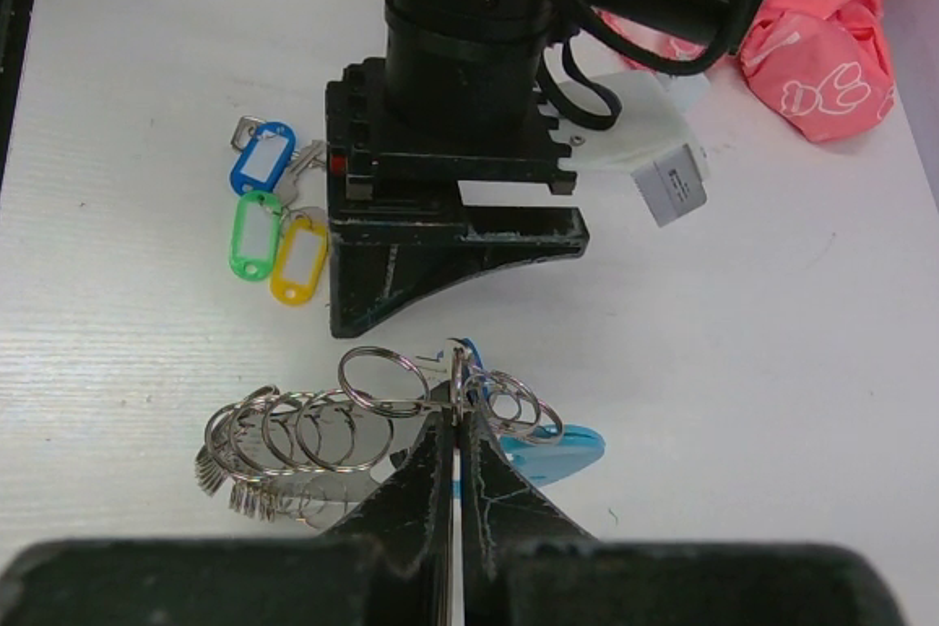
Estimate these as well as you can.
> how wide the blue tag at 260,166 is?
24 mm.
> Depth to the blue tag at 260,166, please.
333 mm.
